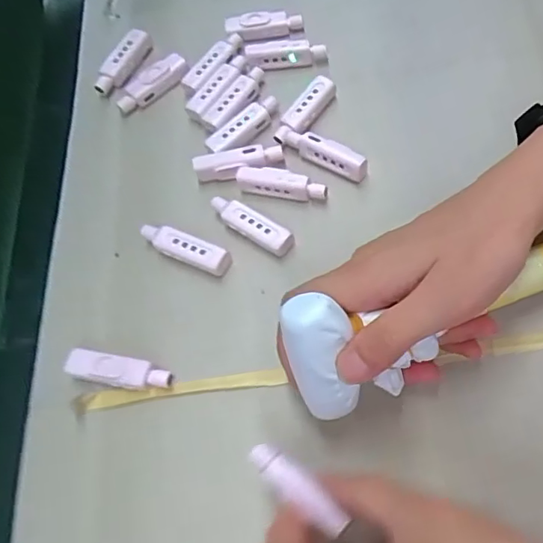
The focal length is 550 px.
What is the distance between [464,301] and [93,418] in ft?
0.719

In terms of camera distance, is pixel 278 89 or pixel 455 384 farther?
pixel 278 89

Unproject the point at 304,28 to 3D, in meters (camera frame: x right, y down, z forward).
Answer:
(0.030, -0.184, 0.424)

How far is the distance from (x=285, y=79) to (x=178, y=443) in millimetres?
258

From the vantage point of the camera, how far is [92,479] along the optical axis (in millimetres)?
322

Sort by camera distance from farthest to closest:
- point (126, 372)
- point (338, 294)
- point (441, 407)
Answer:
point (126, 372), point (441, 407), point (338, 294)

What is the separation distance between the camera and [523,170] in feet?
0.820

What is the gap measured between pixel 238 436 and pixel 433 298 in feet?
0.443

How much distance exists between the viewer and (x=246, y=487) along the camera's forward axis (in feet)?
0.911

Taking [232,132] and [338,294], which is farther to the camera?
[232,132]

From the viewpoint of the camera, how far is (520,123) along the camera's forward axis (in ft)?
0.950

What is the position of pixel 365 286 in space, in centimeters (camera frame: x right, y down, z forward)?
(4.4, 0.7, 24.6)

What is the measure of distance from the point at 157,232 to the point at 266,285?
75mm

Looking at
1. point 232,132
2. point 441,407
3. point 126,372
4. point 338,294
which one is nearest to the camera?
point 338,294

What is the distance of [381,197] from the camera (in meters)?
0.351

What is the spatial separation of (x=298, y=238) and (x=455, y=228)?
0.397 ft

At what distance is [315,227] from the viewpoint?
0.347m

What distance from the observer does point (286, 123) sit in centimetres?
37.1

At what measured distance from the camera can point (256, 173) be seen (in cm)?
35.8

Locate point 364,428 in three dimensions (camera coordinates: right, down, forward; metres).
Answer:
(0.051, 0.083, 0.283)

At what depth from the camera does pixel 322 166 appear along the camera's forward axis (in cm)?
35.9

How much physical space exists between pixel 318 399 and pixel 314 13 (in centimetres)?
31.0
